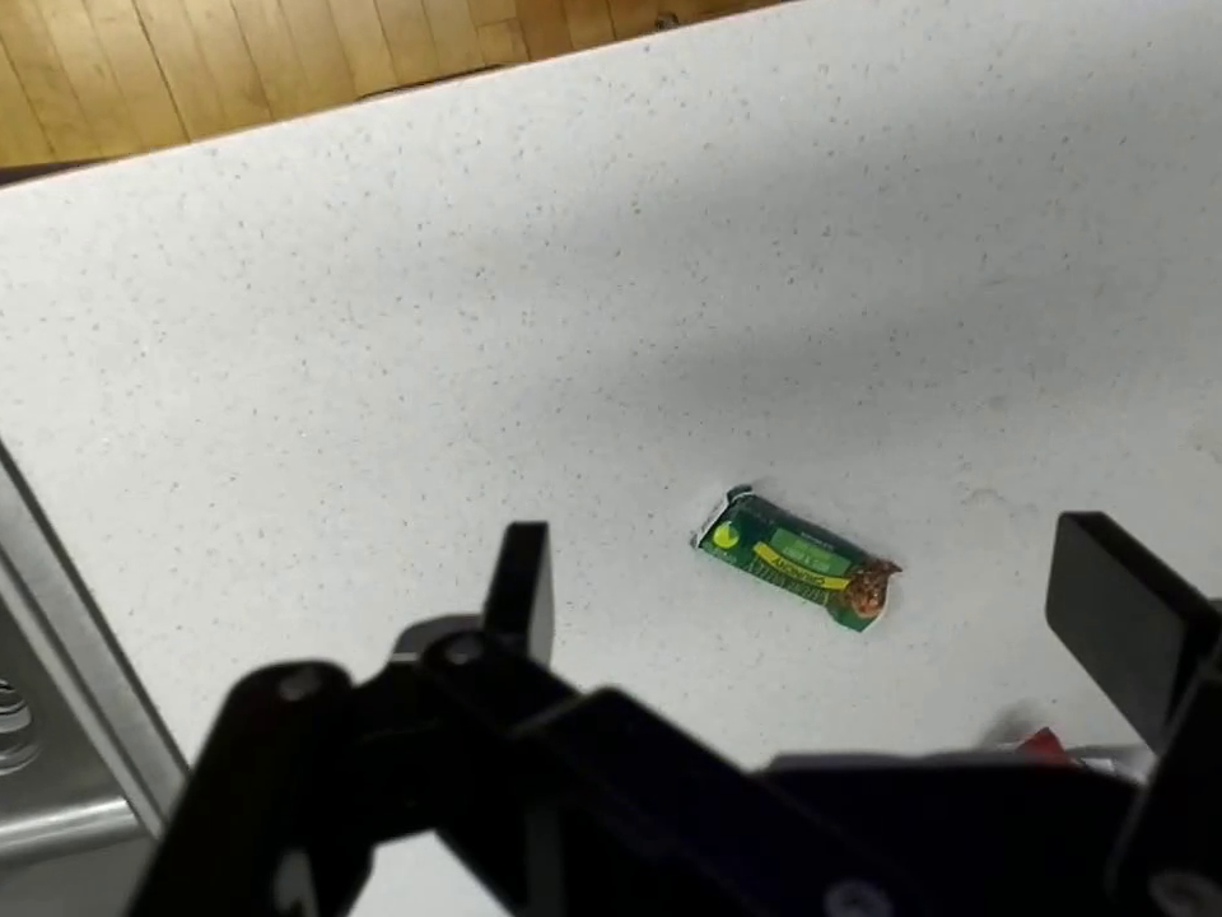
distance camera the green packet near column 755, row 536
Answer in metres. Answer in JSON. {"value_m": 0.530}
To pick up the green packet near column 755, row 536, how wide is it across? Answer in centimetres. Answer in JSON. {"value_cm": 4.1}
